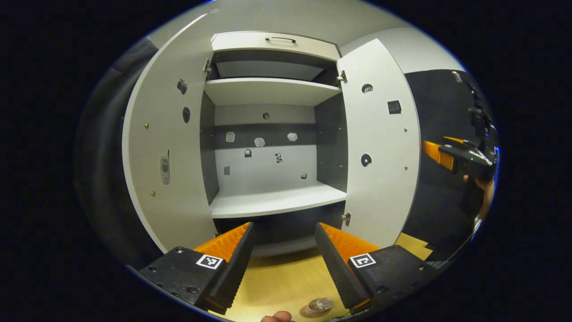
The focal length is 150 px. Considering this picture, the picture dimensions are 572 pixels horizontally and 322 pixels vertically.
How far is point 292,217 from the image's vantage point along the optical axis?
0.640 metres

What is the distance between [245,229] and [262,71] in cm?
70.1

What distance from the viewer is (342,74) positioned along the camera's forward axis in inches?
16.20

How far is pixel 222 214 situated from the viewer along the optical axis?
1.144ft

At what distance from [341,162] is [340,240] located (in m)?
0.448

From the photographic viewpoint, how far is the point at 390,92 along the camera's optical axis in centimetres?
24.8

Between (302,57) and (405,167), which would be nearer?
(405,167)

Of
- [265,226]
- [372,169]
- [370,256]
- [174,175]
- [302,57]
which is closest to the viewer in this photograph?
[370,256]

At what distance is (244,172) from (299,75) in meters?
0.614

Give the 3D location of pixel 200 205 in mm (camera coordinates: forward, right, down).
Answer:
(284, -205, 115)

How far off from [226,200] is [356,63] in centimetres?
70.8

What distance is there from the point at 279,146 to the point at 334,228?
58.7 centimetres

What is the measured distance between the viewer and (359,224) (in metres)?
0.378

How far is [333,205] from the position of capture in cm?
54.6

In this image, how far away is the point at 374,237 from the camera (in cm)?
30.6

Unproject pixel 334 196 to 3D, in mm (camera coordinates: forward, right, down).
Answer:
(463, 166, 131)

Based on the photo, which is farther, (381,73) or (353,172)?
(353,172)

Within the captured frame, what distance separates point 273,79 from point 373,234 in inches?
24.51

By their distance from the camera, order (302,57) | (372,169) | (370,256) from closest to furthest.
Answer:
(370,256)
(372,169)
(302,57)

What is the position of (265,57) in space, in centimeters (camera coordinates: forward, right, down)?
(41.1, -8.2, -47.2)

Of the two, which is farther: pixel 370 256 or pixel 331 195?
pixel 331 195

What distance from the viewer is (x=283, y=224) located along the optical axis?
58.5cm

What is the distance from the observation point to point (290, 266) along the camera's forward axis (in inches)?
16.65
